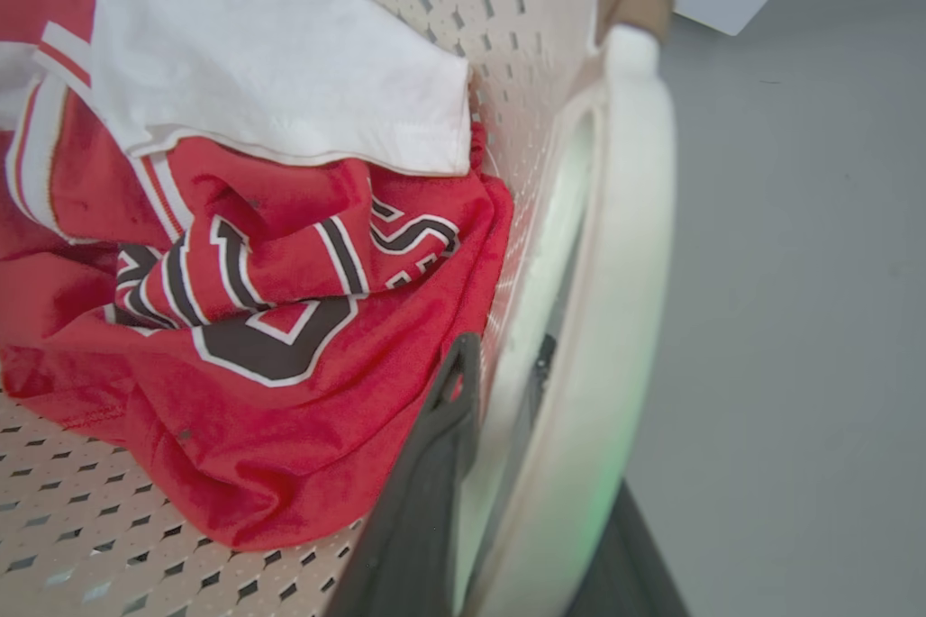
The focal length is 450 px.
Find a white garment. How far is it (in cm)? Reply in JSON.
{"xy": [300, 79], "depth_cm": 16.5}
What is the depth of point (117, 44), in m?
0.152
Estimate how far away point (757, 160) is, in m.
0.430
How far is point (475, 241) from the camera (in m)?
0.181
